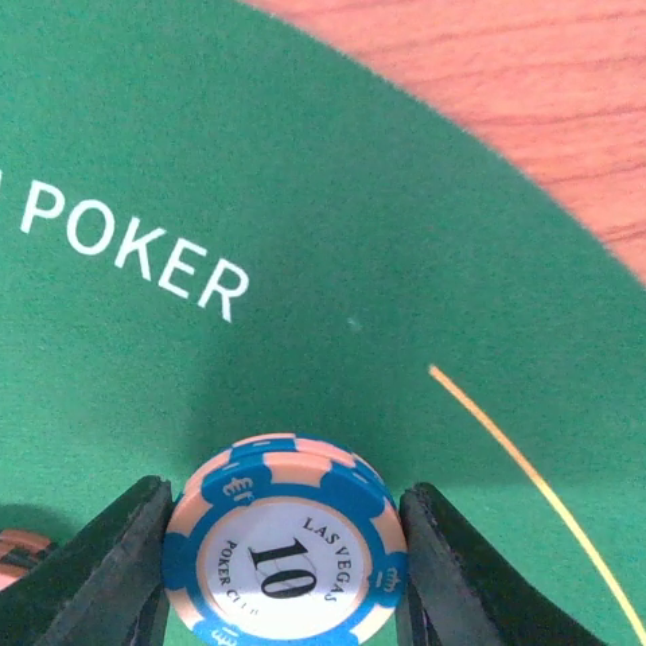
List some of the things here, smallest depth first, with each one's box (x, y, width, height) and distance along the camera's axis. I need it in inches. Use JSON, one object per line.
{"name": "blue poker chip", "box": [163, 444, 245, 202], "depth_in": 3.5}
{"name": "blue poker chip", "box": [195, 432, 198, 70], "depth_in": 3.6}

